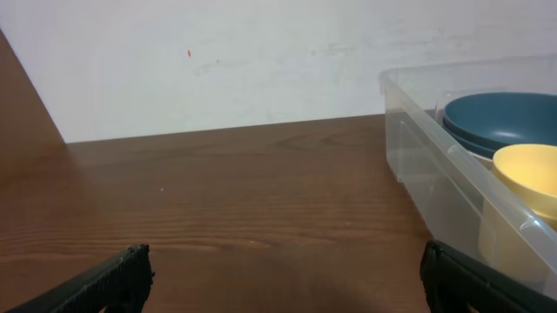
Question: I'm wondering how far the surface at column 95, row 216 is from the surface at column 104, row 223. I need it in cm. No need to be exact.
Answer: Around 3 cm

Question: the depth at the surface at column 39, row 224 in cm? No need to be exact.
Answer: Around 40 cm

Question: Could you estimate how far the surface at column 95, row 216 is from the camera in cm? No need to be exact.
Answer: Around 41 cm

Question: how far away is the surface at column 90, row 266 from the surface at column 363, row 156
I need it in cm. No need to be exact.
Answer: Around 41 cm

